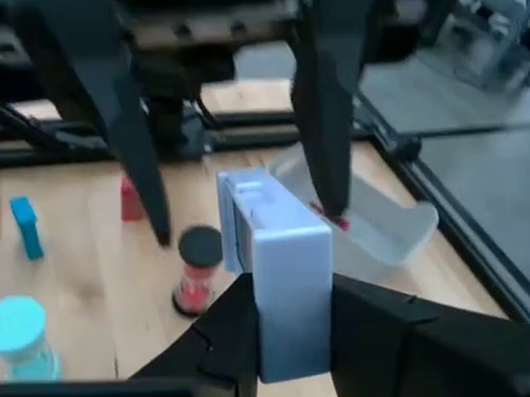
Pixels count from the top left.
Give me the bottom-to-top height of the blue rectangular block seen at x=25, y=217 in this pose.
roughly 6.5 centimetres

